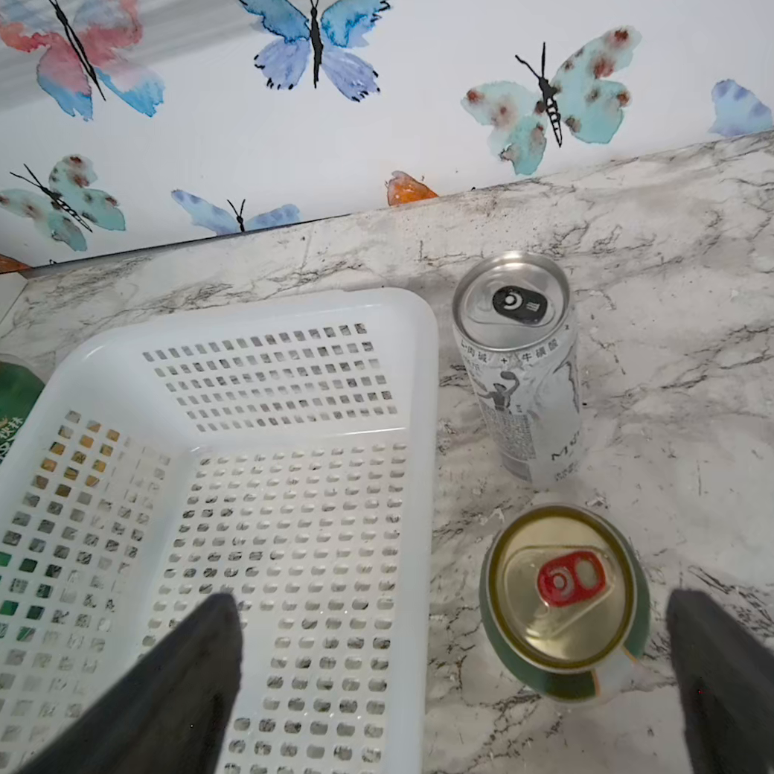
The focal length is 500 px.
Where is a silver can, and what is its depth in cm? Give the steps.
Location: (515, 327)
Edge pixels: (470, 378), (576, 361)
Size in pixels = sqrt((576 - 470)^2 + (378 - 361)^2) = 107 px
Physical size ≈ 4.8 cm
Depth = focal length * physical size / size in pixels = 500 * 4.8 / 107 = 22.4 cm
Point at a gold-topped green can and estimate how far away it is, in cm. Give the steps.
Location: (565, 599)
Edge pixels: (480, 603), (650, 603)
Size in pixels = 650 - 480 = 170 px
Physical size ≈ 6.0 cm
Depth = focal length * physical size / size in pixels = 500 * 6.0 / 170 = 17.6 cm
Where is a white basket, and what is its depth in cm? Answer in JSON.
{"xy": [222, 453], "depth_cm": 38.5}
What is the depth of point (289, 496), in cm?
35.6
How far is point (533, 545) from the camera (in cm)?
19.5
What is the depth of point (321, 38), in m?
0.423
